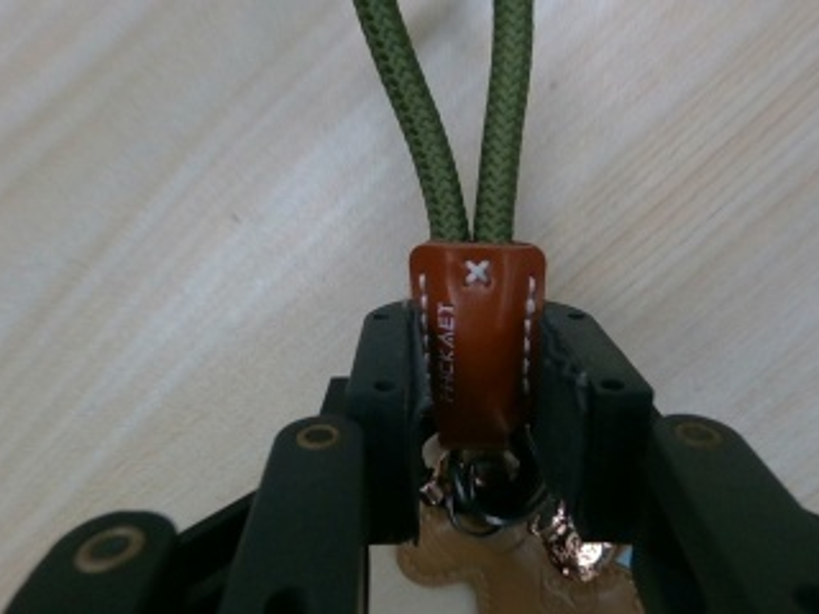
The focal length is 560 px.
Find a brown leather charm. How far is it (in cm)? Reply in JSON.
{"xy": [477, 280], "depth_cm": 9.1}
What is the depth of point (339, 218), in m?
0.124
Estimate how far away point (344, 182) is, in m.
0.124
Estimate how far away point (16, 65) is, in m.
0.127
